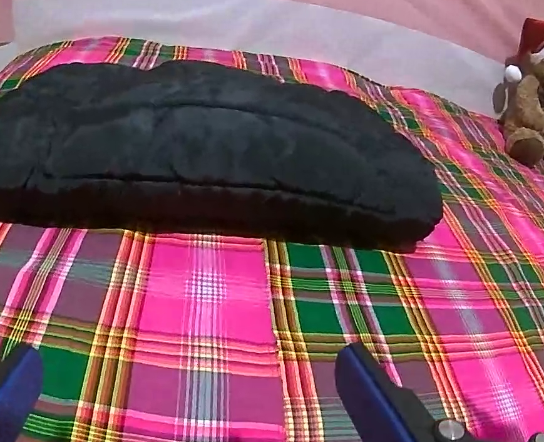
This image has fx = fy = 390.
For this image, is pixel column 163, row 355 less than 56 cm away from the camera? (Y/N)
Y
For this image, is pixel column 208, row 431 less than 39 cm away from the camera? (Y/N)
Y
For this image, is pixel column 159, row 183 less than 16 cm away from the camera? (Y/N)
N
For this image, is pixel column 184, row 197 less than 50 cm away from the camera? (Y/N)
Y
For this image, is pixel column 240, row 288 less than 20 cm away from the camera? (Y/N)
N
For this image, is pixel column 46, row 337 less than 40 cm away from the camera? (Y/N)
Y
